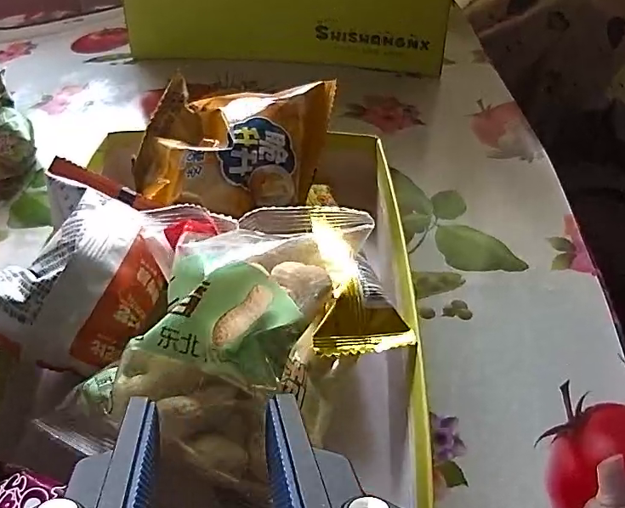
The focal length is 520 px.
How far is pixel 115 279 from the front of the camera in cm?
16.3

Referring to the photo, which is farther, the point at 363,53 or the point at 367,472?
the point at 363,53

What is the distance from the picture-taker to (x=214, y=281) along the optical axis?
0.440ft

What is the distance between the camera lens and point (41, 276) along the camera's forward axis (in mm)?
160

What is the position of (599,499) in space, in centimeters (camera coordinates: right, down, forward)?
(12.2, 9.5, 17.4)

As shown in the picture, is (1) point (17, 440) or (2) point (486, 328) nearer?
(1) point (17, 440)

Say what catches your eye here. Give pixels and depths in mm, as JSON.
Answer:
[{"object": "shallow yellow-green tray", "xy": [407, 310], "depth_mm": 199}]

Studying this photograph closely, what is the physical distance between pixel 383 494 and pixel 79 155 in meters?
0.276

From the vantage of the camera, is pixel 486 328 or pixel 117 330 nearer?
pixel 117 330

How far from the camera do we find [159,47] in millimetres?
422

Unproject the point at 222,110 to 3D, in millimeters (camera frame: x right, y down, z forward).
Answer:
(-41, -68, 239)

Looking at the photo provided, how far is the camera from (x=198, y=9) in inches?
15.53

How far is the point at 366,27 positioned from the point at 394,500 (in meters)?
0.353

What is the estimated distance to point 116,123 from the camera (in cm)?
34.8

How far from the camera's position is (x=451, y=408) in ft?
0.671

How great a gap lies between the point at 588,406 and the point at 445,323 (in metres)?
0.079

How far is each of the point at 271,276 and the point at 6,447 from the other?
11.8cm

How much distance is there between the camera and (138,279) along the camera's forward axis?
6.58 inches
